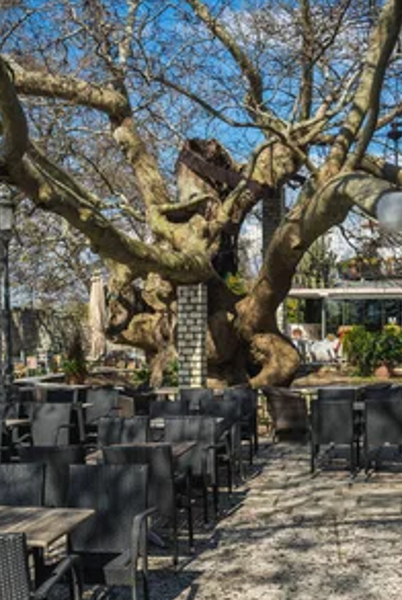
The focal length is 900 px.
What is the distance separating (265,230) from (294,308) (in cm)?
1930

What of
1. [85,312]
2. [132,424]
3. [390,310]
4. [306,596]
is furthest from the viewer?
[390,310]

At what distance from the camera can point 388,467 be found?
10849 millimetres

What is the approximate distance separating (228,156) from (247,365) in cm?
469

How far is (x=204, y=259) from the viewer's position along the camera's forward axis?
1589 cm

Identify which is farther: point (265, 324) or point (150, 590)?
point (265, 324)

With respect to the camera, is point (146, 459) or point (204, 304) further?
point (204, 304)

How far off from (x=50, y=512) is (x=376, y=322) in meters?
36.9

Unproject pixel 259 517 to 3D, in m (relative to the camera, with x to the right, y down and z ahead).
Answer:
(0.53, 1.95, 7.99)

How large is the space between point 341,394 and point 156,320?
8516 mm

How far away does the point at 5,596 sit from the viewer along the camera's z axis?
3448mm

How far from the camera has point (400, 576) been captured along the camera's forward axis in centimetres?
596

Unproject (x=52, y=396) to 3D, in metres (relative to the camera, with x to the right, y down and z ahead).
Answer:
(-2.26, 1.46, 13.58)

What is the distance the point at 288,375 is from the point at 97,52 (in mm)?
6885

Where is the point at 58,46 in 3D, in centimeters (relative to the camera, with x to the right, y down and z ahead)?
(-199, -351, 1297)

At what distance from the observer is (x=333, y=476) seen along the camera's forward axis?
1022cm

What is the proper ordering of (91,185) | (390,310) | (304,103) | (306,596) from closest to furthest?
1. (306,596)
2. (304,103)
3. (91,185)
4. (390,310)

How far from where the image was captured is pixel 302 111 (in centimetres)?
1472

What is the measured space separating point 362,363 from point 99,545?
20.0 meters

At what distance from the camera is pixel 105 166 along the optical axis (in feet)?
73.9

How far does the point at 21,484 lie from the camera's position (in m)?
5.16

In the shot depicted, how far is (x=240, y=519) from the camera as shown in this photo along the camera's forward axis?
7.92m

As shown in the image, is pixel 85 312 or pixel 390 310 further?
pixel 390 310
